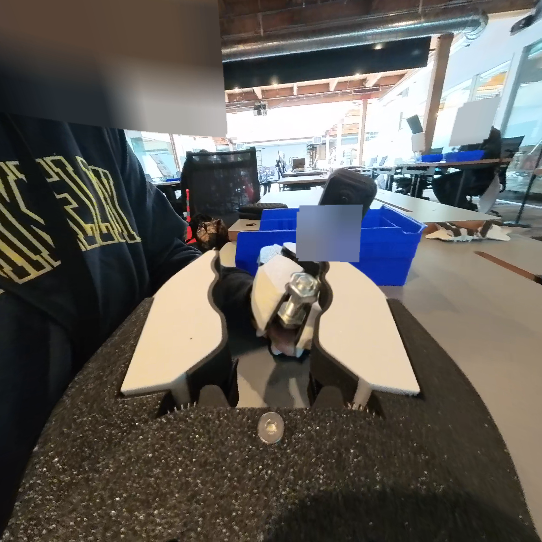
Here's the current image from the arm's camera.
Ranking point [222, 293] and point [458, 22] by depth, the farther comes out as point [458, 22].
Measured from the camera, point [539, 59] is 3.54 m away.
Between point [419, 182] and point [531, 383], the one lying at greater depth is point [419, 182].
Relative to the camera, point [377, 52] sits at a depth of 3.98 m.
